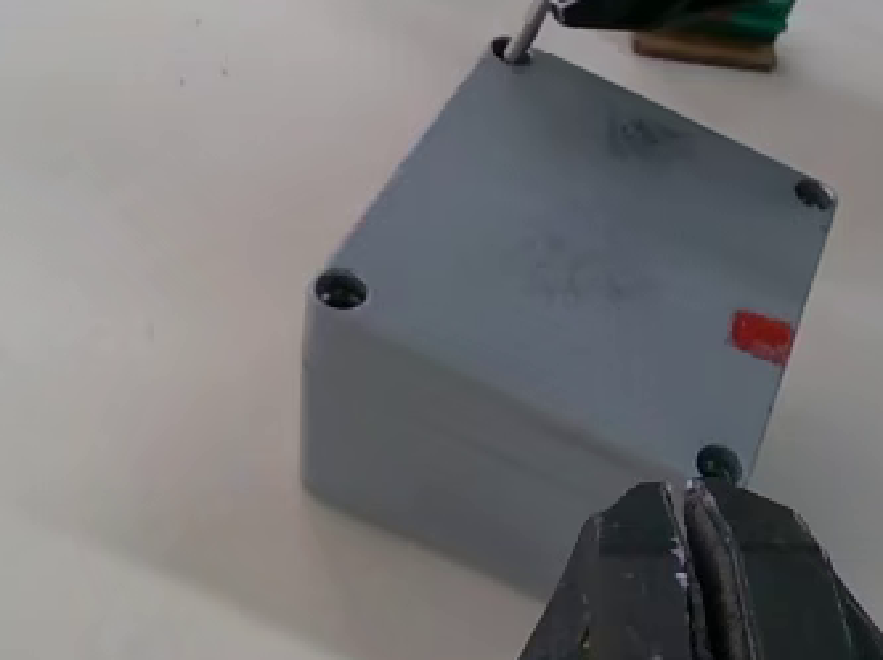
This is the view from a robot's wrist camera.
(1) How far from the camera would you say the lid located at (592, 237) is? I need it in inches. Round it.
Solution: 7
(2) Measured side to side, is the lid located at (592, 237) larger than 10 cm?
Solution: nope
